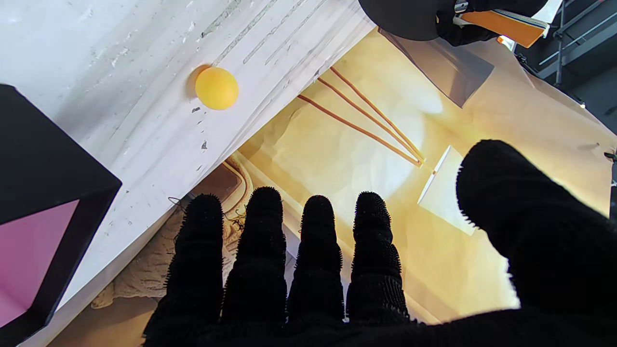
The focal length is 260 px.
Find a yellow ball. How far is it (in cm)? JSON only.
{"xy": [217, 89], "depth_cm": 24.4}
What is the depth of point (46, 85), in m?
0.141
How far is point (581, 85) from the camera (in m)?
4.305
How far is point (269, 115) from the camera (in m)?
0.537
